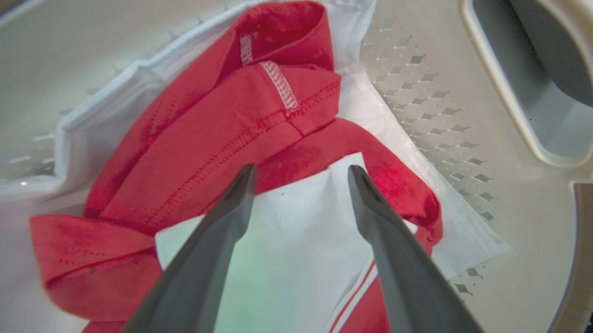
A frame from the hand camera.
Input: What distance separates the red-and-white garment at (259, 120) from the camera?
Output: 10.0 cm
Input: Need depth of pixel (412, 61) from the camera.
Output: 12.8 cm
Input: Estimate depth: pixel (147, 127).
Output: 9.9 cm
